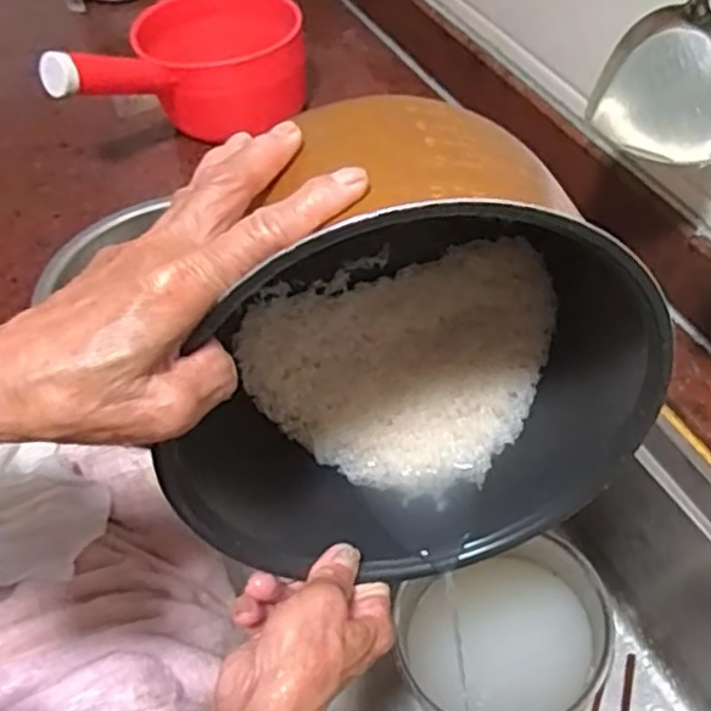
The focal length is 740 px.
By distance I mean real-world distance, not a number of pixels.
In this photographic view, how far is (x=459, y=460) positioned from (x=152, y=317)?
0.237 m

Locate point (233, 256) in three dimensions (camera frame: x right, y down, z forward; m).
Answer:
(-0.039, -0.033, 0.267)

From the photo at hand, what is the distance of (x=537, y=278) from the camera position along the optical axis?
43.9 centimetres

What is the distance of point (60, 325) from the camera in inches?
10.42

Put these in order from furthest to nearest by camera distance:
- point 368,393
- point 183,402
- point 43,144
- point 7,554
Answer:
1. point 43,144
2. point 7,554
3. point 368,393
4. point 183,402

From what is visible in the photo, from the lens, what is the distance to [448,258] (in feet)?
1.446

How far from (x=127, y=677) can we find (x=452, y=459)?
239mm

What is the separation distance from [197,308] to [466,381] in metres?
0.220

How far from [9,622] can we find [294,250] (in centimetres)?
36.1

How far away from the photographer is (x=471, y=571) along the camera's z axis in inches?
25.84

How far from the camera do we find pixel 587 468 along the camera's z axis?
1.274 ft

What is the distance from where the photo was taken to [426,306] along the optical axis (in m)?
0.445

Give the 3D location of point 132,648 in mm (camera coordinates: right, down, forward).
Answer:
(-135, 186, 477)

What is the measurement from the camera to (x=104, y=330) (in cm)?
25.9

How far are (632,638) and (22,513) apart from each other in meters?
0.528

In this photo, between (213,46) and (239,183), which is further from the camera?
(213,46)

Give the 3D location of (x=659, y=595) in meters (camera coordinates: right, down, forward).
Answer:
(0.309, 0.245, 0.695)

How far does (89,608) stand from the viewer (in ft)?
1.624

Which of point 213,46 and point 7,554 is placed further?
point 213,46

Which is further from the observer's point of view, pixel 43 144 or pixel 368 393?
pixel 43 144

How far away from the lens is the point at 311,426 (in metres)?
0.455

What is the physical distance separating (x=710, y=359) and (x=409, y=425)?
0.291m

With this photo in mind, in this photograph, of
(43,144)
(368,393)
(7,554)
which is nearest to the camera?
(368,393)
